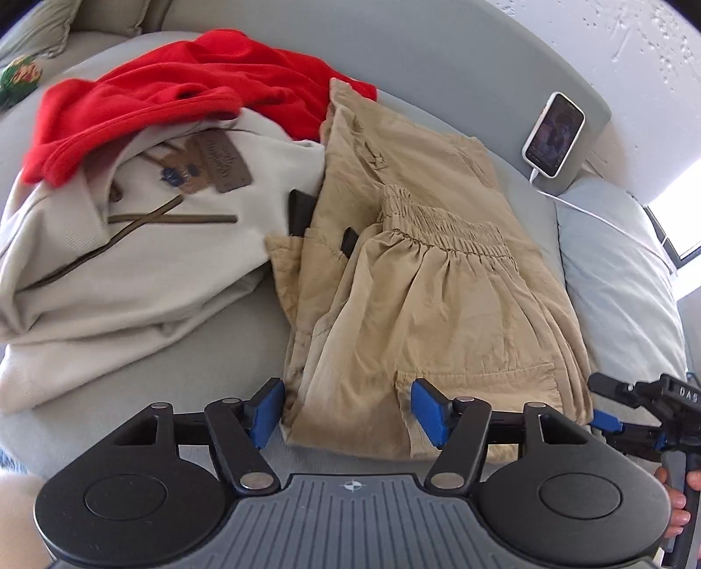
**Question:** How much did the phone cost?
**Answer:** I can't tell the phone's price from the photo.

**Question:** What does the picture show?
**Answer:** A black gripper with blue-tipped jaws is in front of a grey sofa with tan, cream and red clothing on it, and a phone on a cable rests against the sofa's back.

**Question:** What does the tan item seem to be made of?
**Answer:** Woven fabric, perhaps cotton

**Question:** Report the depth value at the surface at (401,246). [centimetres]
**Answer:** 19.9 cm

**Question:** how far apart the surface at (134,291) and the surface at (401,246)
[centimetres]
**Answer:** 15.4 cm

